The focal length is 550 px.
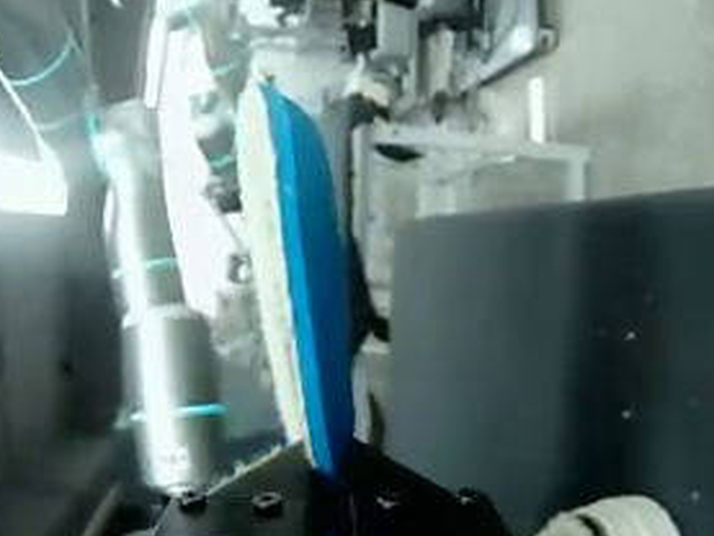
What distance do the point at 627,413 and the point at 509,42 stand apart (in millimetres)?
1883

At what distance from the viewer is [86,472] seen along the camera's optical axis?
4.69m

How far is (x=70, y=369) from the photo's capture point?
15.870 ft

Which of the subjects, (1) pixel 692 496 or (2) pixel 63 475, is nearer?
(1) pixel 692 496

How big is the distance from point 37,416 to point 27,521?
1011 millimetres

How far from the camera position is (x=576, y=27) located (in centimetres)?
150.8

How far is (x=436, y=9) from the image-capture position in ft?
6.99

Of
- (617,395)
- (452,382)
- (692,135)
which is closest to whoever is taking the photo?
(617,395)

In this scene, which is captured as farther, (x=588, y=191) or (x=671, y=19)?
(x=588, y=191)

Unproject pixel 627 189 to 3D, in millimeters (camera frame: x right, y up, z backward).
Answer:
(724, 205, -1317)

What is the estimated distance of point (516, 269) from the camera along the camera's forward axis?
0.41 meters

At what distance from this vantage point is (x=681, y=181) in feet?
3.59

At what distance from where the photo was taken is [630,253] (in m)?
0.27

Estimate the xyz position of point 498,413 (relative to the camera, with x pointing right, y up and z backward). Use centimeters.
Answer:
(11.6, -11.9, -42.4)

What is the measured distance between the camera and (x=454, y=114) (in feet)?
8.62

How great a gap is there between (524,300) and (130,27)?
205.65 inches

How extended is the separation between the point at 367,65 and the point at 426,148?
223.9cm

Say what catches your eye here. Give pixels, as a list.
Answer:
- insole (295, 264)
